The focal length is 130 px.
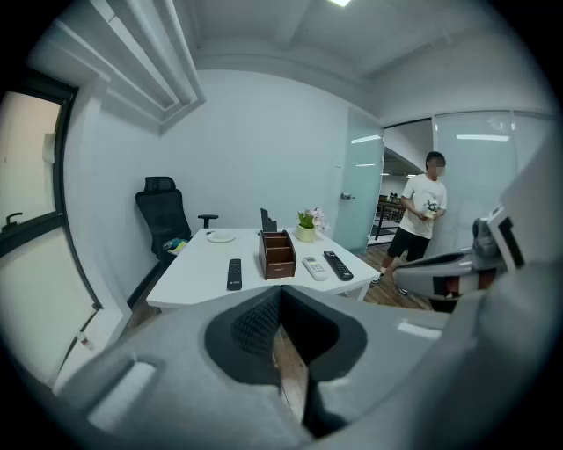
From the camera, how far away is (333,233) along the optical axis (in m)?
1.95

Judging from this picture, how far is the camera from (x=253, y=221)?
1.59 metres

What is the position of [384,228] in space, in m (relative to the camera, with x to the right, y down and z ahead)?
(2.833, 0.185, 3.119)

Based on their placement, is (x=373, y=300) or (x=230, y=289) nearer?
(x=230, y=289)

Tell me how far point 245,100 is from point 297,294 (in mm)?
1866

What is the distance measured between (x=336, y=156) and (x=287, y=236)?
169.1cm

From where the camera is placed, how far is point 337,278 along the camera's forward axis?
43.1 cm

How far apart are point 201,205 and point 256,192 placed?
659 millimetres

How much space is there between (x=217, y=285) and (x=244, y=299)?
34.7 centimetres

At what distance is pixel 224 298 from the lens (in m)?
0.08

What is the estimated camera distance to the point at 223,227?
1.51 m

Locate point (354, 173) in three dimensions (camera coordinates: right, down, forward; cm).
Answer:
(108.6, -73.6, 179.1)

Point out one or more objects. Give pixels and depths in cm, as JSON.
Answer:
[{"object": "container", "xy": [277, 253], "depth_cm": 44.0}, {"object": "lone black remote", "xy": [235, 272], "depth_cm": 39.5}]

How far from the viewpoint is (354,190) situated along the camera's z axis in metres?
1.86

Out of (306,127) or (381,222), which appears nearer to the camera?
(306,127)

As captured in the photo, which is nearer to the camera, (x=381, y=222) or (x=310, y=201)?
(x=310, y=201)

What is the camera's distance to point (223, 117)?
1.18m

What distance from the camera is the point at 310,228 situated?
28.07 inches
